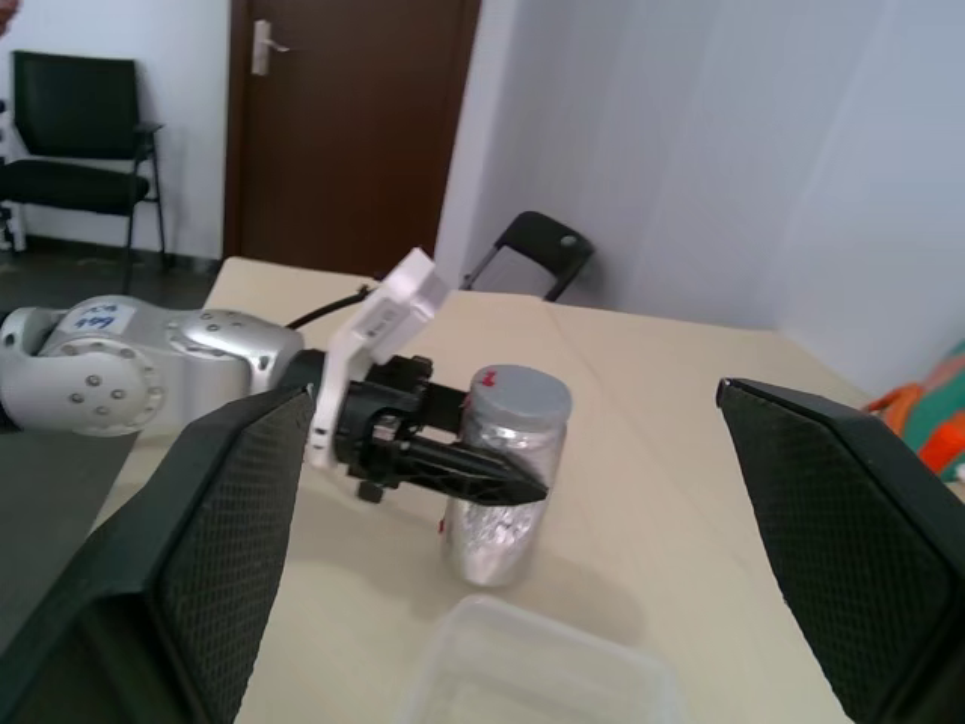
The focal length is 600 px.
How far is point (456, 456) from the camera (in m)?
0.28
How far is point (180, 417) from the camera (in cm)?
27.6
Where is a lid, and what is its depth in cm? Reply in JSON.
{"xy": [520, 398], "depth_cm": 28.8}
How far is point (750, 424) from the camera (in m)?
0.09
